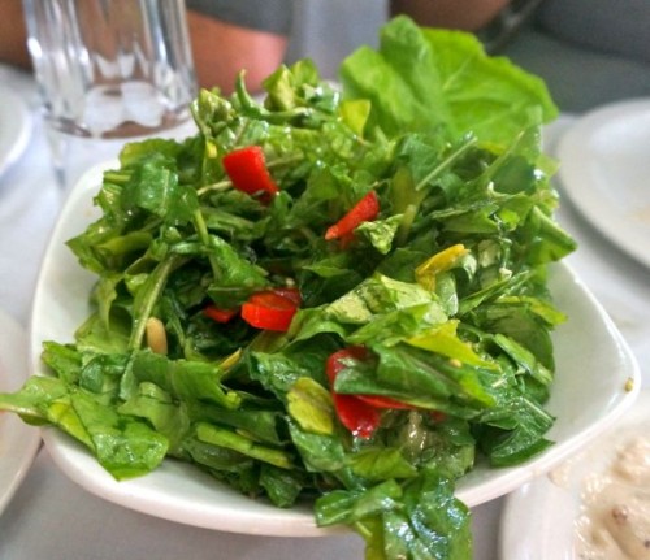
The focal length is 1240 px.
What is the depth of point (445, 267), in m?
0.439
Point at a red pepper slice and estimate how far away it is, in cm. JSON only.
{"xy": [351, 403], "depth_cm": 39.9}
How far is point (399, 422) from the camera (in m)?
0.412
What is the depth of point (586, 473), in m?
0.459
